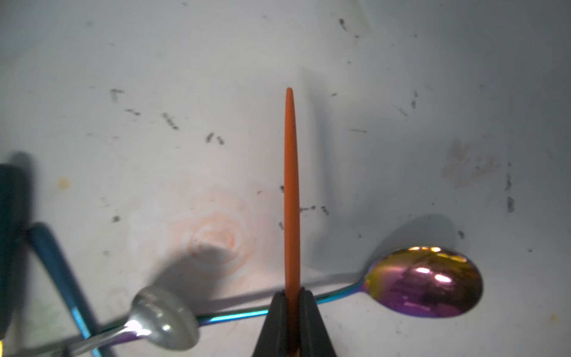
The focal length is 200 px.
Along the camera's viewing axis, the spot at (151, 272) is 116 millimetres out.
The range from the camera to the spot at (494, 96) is 112 millimetres.
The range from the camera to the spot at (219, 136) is 110 millimetres.
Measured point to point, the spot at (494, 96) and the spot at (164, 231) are 199 millimetres apart.
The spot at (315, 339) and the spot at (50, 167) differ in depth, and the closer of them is the spot at (315, 339).
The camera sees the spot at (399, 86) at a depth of 110 millimetres.
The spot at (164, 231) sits 114 millimetres from the camera.
